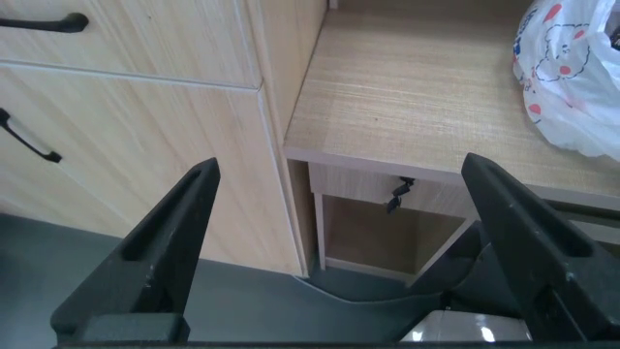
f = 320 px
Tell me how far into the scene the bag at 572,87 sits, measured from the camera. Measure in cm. 35.9 cm
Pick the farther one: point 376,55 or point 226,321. point 226,321
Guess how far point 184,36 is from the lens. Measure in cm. 29.0 cm
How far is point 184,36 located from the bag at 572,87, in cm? 42.4 cm
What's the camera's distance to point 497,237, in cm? 10.5 cm
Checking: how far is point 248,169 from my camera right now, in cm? 47.3 cm
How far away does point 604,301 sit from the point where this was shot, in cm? 6.8 cm
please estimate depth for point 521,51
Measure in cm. 43.5 cm
